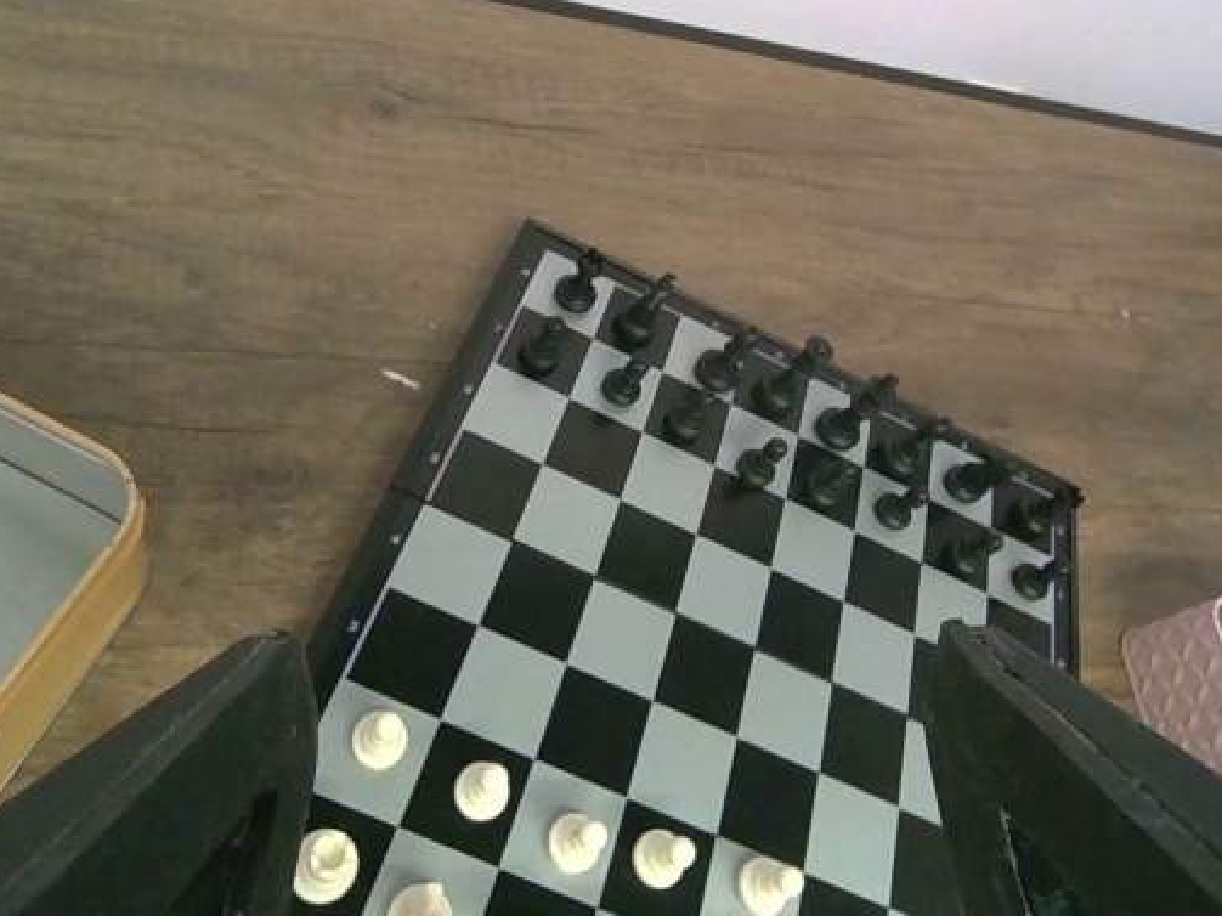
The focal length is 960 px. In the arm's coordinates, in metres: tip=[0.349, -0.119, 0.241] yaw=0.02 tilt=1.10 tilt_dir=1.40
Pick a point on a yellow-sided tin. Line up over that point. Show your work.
Yellow-sided tin: at (1, 601)
Where the gripper would land: (356, 900)
Error right in the image ~ -0.113 m
Error up in the image ~ 0.074 m
Image right, in the arm's axes = (cos(yaw), sin(yaw)) = (cos(0.02), sin(0.02)) = (1.000, 0.020)
Image up, in the arm's axes = (-sin(yaw), cos(yaw)) = (-0.020, 1.000)
Move = error right * image right + error up * image up = -0.113 * (1.000, 0.020) + 0.074 * (-0.020, 1.000) = (-0.114, 0.072) m
Target = tip + move = (0.349, -0.119) + (-0.114, 0.072) = (0.235, -0.047) m
Length of the move = sqrt((-0.114)**2 + 0.072**2) = 0.135 m
Already lined up (within 0.02 m)? 0.135 >= 0.02, so no
